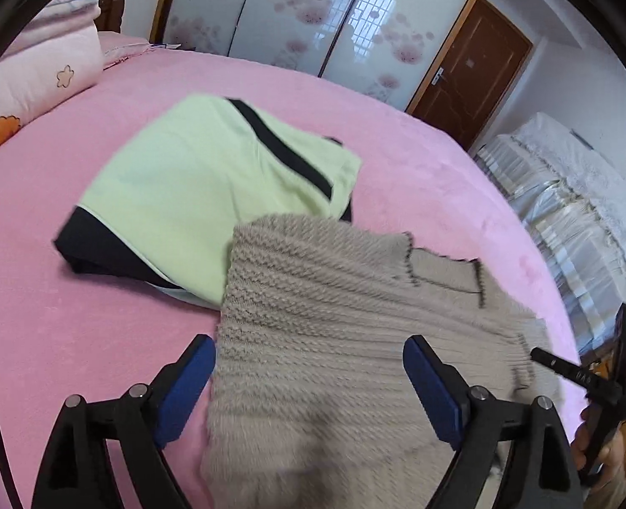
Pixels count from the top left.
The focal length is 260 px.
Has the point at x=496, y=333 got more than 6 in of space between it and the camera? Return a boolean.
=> true
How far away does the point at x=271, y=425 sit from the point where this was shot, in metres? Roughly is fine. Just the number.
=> 0.13
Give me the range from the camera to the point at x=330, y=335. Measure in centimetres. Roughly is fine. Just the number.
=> 17
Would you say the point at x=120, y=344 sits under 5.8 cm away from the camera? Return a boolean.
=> false
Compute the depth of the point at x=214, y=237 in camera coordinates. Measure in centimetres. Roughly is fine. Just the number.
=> 18
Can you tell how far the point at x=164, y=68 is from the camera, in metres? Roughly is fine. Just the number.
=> 0.57
